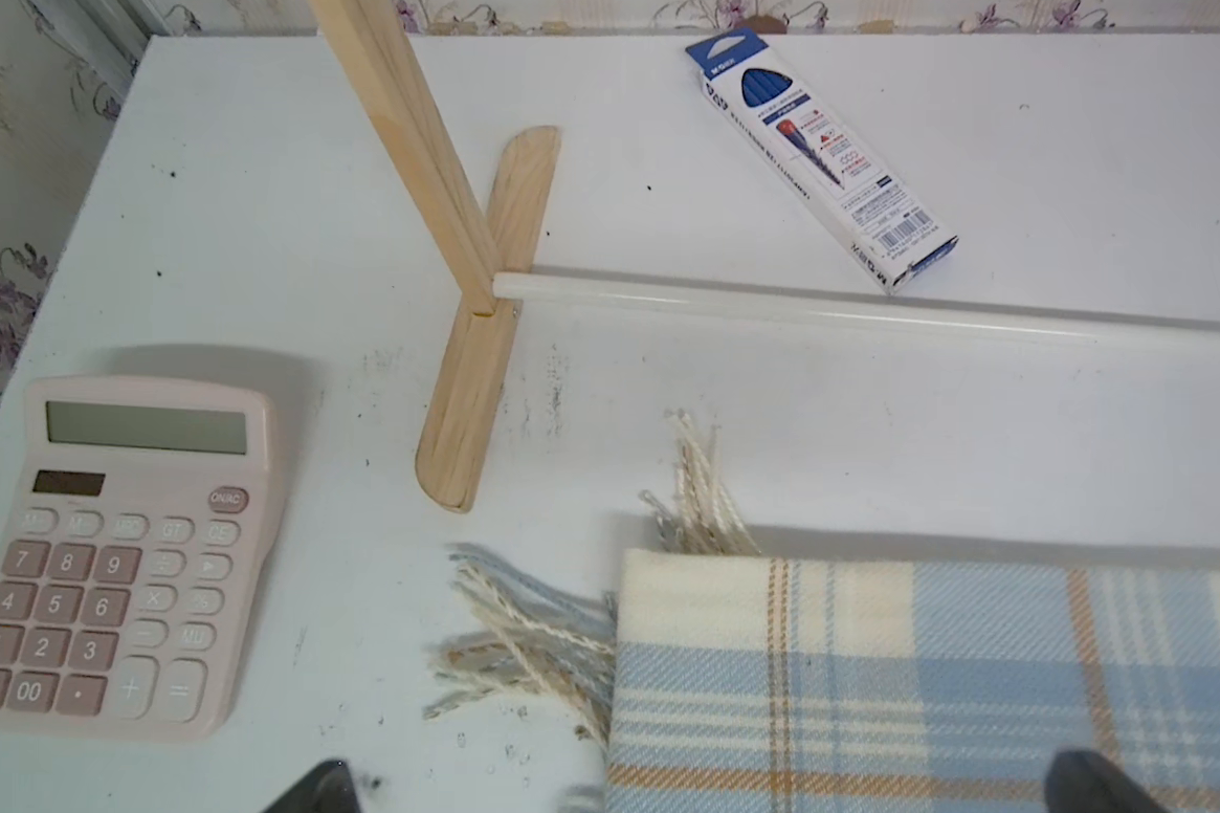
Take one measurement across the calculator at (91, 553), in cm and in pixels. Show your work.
Actual size ≈ 12.3 cm
Opposite edges: (4, 532), (254, 592)
Size in the image = √((254 − 4)² + (592 − 532)²) = 257 px
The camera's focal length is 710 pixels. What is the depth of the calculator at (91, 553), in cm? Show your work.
Depth = focal length × actual size ÷ size in the image = 710 × 12.3 ÷ 257 = 34.0 cm
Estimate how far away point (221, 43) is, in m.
0.482
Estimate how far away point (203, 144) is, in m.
0.446
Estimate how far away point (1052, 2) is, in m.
0.497
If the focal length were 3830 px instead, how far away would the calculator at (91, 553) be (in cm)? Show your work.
Depth = focal length × actual size ÷ size in the image = 3830 × 12.3 ÷ 257 = 183.3 cm
